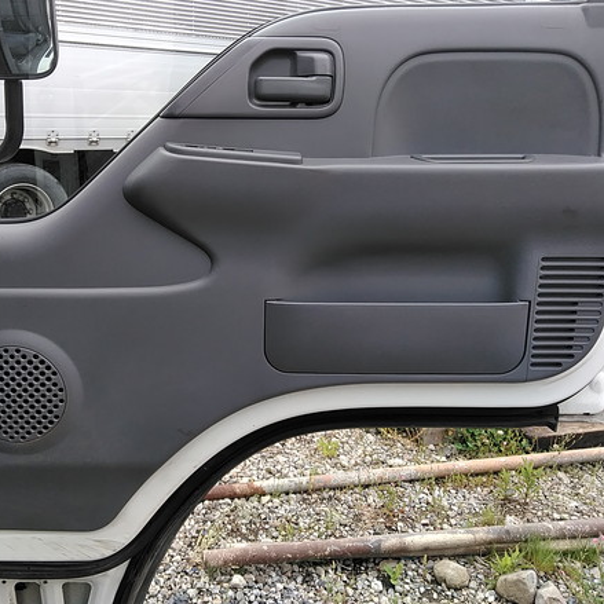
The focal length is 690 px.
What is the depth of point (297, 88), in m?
0.924
